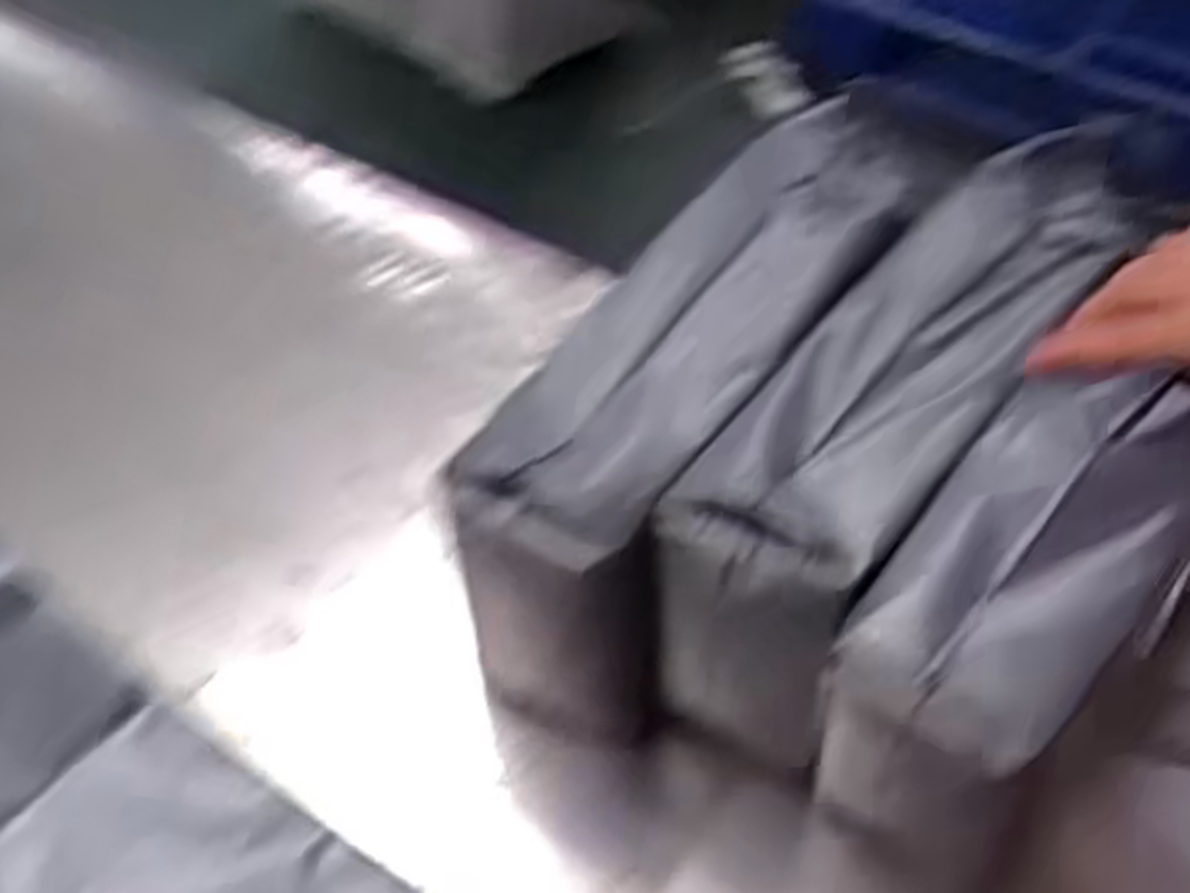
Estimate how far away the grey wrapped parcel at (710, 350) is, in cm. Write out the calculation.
Edges: (843, 96), (495, 691)
Real size ≈ 34.9 cm
Size in pixels = √((843 − 495)² + (691 − 96)²) = 689 px
Focal length ≈ 1380 px
Distance from the camera = focal length × real size / size in pixels = 1380 × 34.9 / 689 = 69.9 cm
